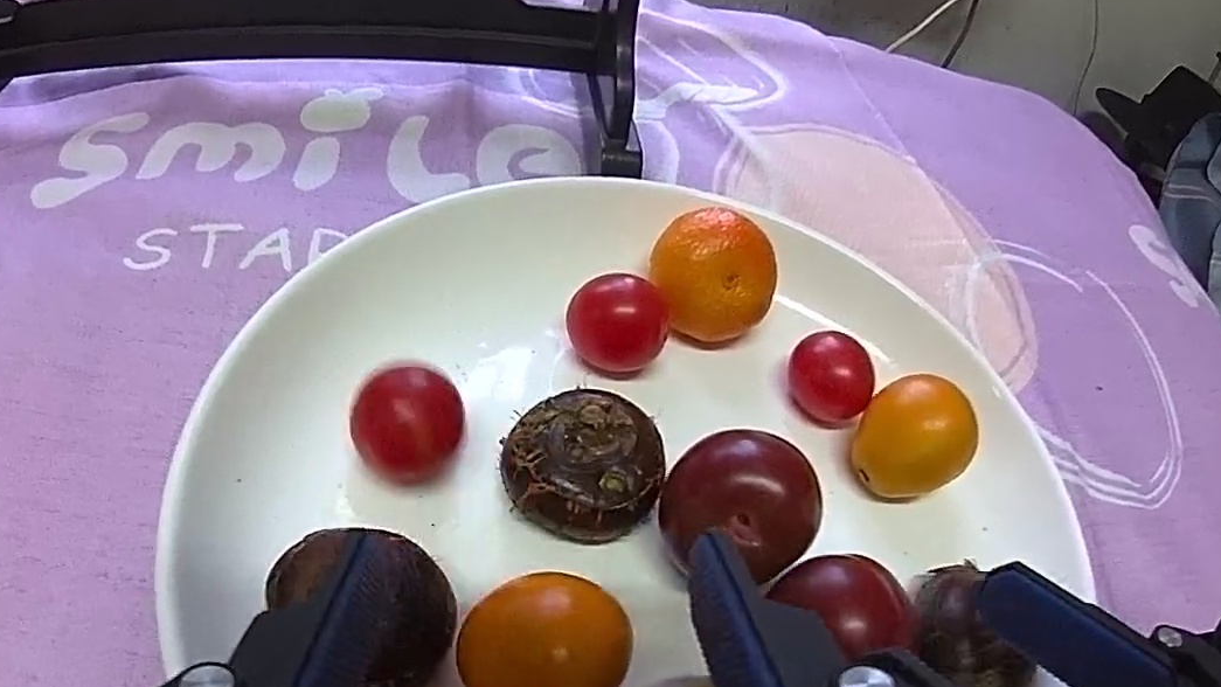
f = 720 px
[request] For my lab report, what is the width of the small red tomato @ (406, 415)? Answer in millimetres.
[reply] About 29mm, judging by the image.
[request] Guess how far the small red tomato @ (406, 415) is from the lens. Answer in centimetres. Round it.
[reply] Around 18cm.
